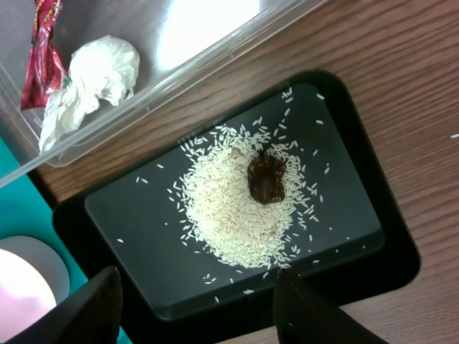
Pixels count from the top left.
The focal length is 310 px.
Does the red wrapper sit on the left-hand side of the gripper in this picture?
yes

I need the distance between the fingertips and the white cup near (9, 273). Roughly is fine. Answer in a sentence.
I'd put it at 339 millimeters.

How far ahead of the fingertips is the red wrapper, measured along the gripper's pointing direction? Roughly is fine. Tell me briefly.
About 193 millimeters, forward only.

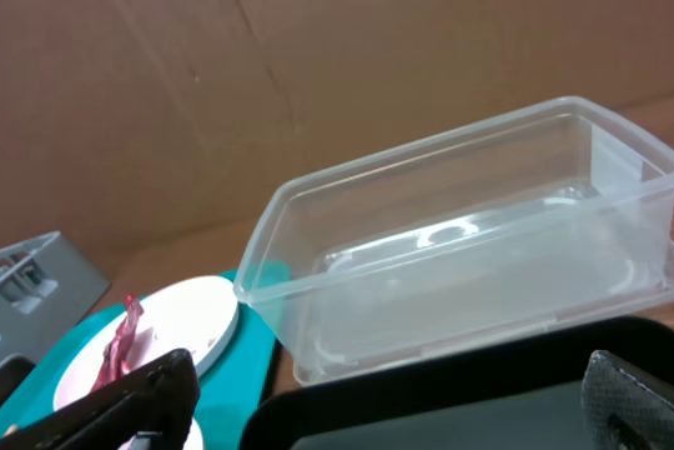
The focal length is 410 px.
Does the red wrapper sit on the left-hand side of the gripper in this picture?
yes

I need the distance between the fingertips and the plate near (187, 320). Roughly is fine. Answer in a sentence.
I'd put it at 428 millimeters.

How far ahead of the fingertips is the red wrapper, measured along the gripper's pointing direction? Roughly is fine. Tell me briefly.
About 217 millimeters, forward only.

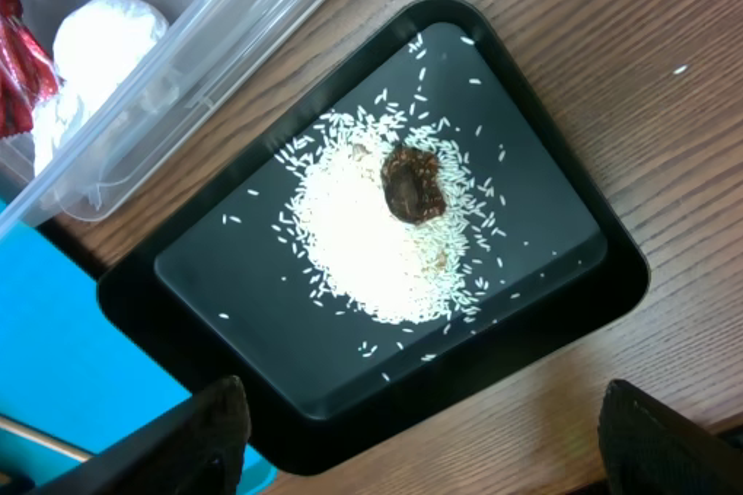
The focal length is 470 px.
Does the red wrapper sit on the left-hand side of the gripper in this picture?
yes

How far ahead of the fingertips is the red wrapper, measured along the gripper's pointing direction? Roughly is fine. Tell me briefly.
About 169 millimeters, forward only.

